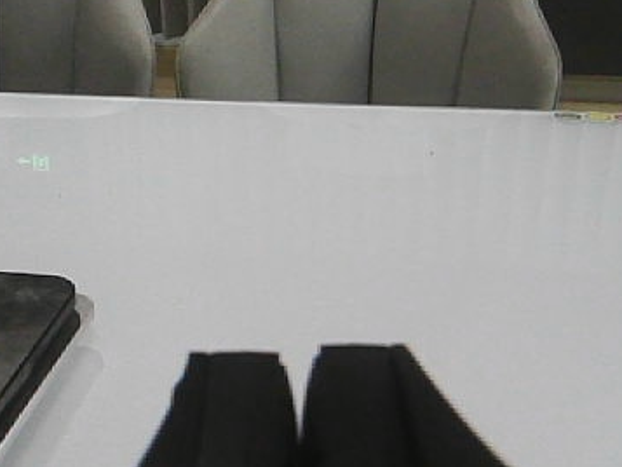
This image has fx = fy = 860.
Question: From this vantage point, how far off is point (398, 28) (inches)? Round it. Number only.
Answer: 45

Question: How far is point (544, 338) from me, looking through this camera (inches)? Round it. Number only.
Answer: 20

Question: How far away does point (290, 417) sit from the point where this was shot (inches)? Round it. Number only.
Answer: 4

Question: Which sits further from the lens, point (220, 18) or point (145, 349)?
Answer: point (220, 18)

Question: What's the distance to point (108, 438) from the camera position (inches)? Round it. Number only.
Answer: 16

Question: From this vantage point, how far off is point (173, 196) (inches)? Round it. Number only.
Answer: 27

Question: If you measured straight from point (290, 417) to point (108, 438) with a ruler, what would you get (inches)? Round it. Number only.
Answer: 13

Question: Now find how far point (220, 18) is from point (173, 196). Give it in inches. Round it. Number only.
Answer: 20

